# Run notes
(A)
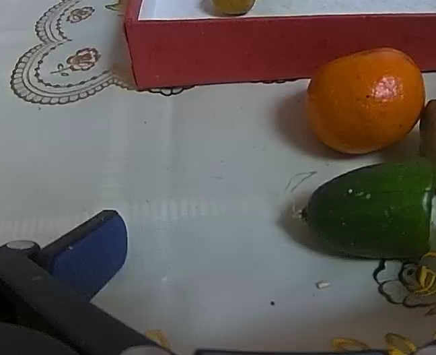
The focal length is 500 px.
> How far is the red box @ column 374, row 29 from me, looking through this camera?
8.0 in
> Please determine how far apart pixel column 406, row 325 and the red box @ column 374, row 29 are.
5.1 in
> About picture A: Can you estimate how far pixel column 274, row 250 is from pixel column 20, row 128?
5.0 in
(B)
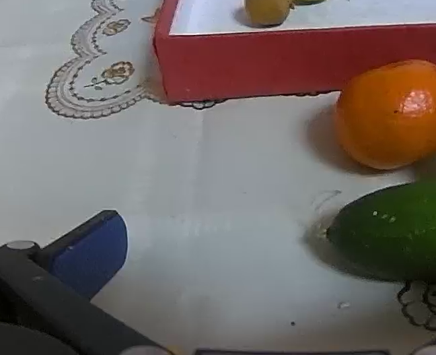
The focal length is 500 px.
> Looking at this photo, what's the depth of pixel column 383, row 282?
5.7 in
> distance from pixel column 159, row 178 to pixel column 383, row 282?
3.7 in
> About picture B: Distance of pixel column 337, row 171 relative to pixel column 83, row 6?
9.2 in
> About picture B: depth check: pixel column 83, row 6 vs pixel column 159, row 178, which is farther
Pixel column 83, row 6
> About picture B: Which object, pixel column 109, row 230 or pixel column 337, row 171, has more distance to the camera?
Pixel column 337, row 171
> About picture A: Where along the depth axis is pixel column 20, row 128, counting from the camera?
8.4 in
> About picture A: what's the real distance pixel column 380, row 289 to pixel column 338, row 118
2.4 in
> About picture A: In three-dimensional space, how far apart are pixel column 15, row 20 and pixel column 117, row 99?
4.9 in
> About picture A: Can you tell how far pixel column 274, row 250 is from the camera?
6.3 in
